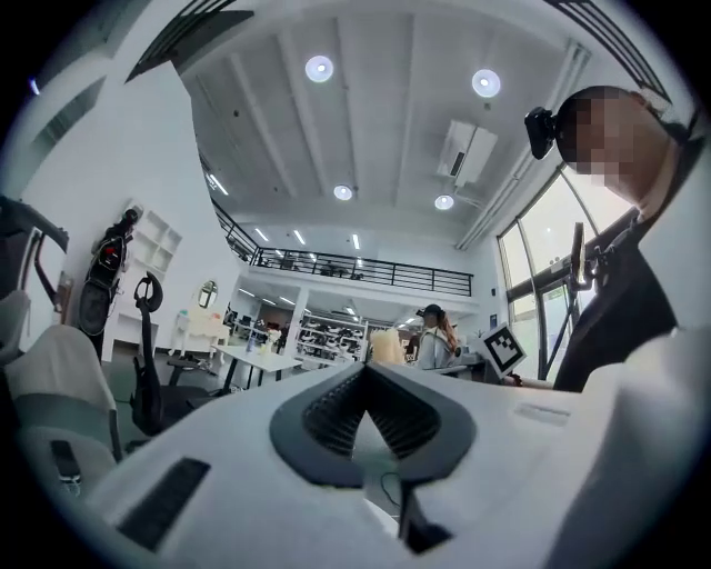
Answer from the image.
Q: Camera-to-spot at (394, 183) range? (in meters)
A: 4.47
Q: Say how far the spot at (237, 217) is from the spot at (394, 183). (in meters)
A: 5.89
Q: Please tell me the depth of the spot at (288, 343) as seen from the camera. (in meters)
A: 3.94
